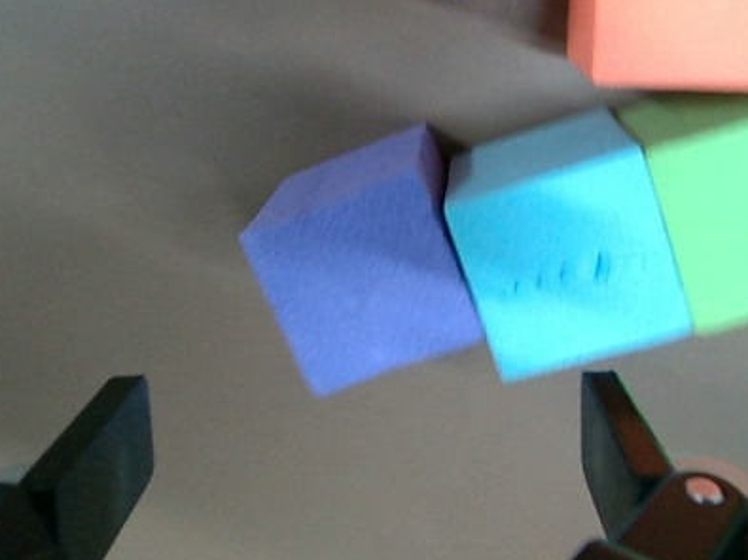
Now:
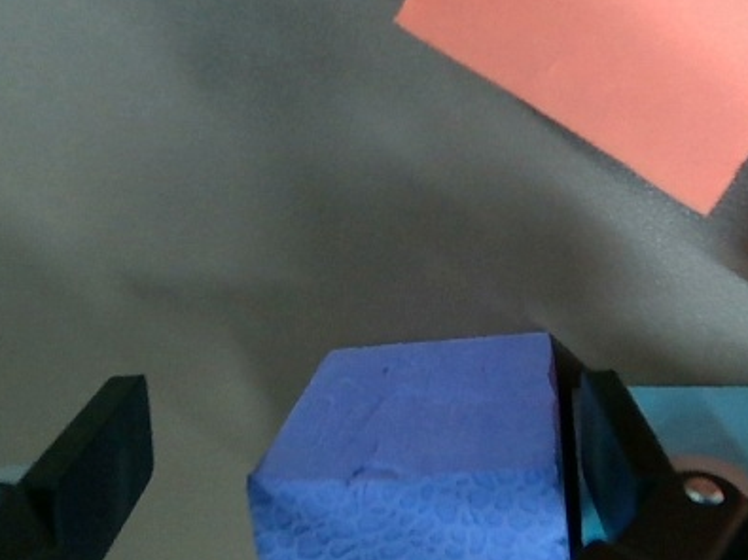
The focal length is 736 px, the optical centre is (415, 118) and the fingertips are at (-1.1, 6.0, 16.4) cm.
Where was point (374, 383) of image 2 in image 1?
[314, 179]
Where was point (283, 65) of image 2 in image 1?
out of view
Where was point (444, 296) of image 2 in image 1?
[351, 121]
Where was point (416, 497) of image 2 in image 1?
[340, 212]
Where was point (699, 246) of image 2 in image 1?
[505, 35]
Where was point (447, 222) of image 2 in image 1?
[338, 69]
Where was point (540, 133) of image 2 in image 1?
out of view
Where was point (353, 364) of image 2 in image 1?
[300, 177]
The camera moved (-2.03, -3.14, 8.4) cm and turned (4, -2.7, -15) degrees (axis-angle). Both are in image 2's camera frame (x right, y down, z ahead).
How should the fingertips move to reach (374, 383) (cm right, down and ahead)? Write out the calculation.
In image 1: (314, 179)
Lens distortion: small
With the camera's turn undone = (314, 179) rotated by (-4, 2.7, 15) degrees = (329, 206)
Parallax in y = 206 − 383 = -177 px
Pixels from centre = 206 − 118 = 88 px
Depth = (focal length × move down − pixels from centre × move ahead) / parallax = (736 × (-3.14) − 88 × 8.4) / (-177) = (-2311.04 − 739.2) / (-177) = -3050.24 / (-177) = 17.2 cm
Right of the camera = (x − centre x) × depth / focal length = (374 − 415) × 17.2 / 736 = -1.0 cm
Down from the camera = (y − centre y) × depth / focal length = (383 − 118) × 17.2 / 736 = 6.2 cm
Offset = (right, down, depth) − fingertips = (-1.0, 6.2, 17.2) − (-1.1, 6.0, 16.4) = (0.1, 0.2, 0.8) cm
Between the fingers? maybe
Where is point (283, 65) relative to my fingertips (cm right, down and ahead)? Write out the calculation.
In image 1: out of view, so can't triangulate
Depth by eye ≈ 19.2 cm
Right of the camera = (x − centre x) × depth / focal length = (283 − 415) × 19.2 / 736 = -3.4 cm
Down from the camera = (y − centre y) × depth / focal length = (65 − 118) × 19.2 / 736 = -1.4 cm
Offset = (right, down, depth) − fingertips = (-3.4, -1.4, 19.2) − (-1.1, 6.0, 16.4) = (-2.3, -7.4, 2.8) cm
Between the fingers? no
